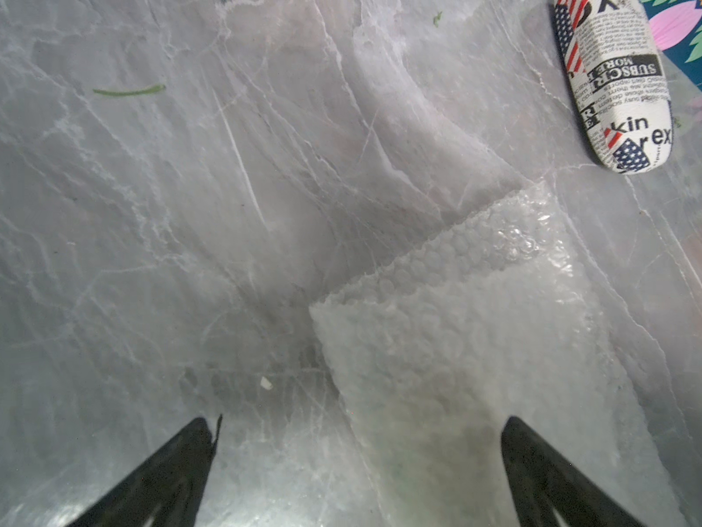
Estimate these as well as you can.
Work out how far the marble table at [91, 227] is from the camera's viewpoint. Depth: 121 millimetres.
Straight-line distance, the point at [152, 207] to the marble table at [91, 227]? They're about 22 millimetres apart.
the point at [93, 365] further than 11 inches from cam no
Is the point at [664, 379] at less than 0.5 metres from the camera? yes
